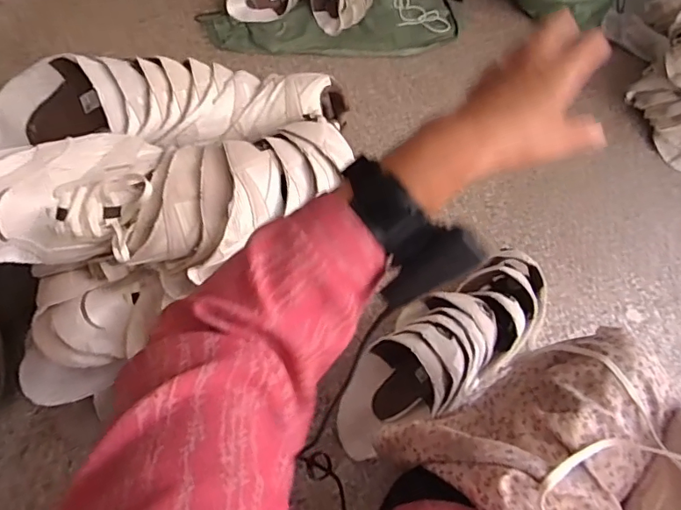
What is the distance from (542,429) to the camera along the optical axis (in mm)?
484

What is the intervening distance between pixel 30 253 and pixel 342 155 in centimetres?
37.2

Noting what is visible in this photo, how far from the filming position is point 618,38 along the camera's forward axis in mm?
1743

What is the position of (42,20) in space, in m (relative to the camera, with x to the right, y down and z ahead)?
(-0.956, -0.766, 1.665)

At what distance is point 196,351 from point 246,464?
2.76 inches

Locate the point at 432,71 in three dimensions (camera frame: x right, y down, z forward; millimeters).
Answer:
(302, -603, 1565)

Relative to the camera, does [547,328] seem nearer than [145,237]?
No

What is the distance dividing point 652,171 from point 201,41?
1.445m

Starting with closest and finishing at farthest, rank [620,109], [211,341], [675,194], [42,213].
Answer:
1. [211,341]
2. [42,213]
3. [675,194]
4. [620,109]

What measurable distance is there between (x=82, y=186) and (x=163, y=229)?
94mm

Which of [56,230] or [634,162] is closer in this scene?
[56,230]

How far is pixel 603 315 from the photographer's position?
1063 millimetres

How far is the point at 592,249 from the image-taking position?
1166 mm

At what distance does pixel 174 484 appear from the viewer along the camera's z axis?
0.679 ft

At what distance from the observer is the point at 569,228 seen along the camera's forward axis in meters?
1.197

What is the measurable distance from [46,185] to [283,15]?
1.378 meters

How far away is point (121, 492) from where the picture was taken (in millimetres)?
210

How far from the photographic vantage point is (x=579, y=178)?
49.58 inches

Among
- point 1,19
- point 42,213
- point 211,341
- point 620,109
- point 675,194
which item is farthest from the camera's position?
point 1,19

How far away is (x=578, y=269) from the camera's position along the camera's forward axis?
112.8 cm

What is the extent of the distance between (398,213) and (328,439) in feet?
2.309

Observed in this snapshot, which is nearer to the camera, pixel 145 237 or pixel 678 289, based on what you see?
pixel 145 237

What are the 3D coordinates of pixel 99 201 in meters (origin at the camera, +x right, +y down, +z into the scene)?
(-0.268, -0.062, 0.590)
